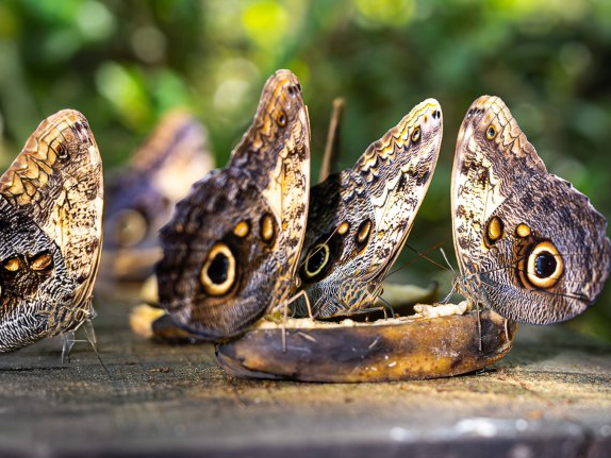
The real-world length of the owl butterfly at <242, 223> comes to approximately 11 centimetres.
The owl butterfly at <242, 223> appears at a camera distance of 51 centimetres.
The longest measurement of the banana peel at <369, 348> is around 12 centimetres.
From the viewpoint of this photo, the banana peel at <369, 348> is 51 centimetres away.
